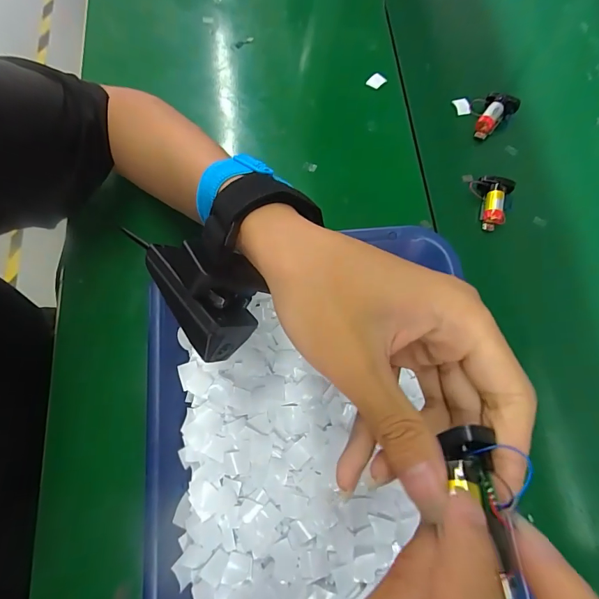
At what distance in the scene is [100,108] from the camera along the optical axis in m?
0.279

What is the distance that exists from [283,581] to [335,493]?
0.216 feet

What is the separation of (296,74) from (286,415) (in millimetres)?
357

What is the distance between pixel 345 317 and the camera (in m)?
0.148

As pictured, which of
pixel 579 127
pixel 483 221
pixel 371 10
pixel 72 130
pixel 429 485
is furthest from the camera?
pixel 371 10

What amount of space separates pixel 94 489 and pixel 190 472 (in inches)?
3.86

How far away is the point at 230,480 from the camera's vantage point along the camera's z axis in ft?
0.914

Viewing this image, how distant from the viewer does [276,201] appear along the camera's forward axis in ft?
0.601

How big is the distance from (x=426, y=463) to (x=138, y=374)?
0.278 metres

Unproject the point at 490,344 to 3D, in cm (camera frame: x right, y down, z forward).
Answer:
(7.0, 1.7, 14.3)

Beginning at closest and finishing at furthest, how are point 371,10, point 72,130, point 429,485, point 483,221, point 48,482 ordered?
point 429,485 < point 72,130 < point 48,482 < point 483,221 < point 371,10

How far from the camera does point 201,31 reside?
426mm

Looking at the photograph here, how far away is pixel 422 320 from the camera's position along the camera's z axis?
0.147 metres

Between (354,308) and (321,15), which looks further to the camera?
(321,15)

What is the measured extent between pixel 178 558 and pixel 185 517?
0.024 metres

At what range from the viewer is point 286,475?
28.5cm

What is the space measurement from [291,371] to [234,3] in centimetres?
43.7

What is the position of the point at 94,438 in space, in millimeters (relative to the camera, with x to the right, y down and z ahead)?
(-174, 118, 329)

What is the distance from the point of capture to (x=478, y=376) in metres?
0.147

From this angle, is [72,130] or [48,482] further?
[48,482]

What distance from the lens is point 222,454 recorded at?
11.25 inches

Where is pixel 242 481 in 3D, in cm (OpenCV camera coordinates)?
(-4.1, 13.1, 28.0)
